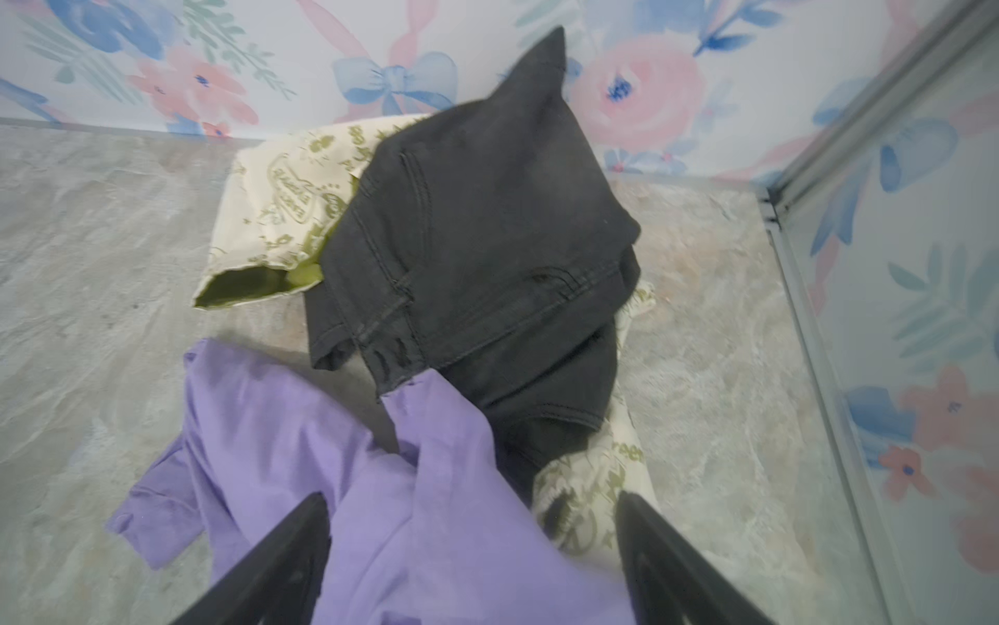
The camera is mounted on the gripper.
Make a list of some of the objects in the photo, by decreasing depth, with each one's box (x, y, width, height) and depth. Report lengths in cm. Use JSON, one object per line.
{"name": "cream patterned fabric", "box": [194, 115, 230, 193], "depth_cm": 34.2}
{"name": "black denim garment", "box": [306, 28, 333, 473], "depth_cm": 25.7}
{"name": "cream patterned fabric", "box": [532, 281, 126, 287], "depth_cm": 23.9}

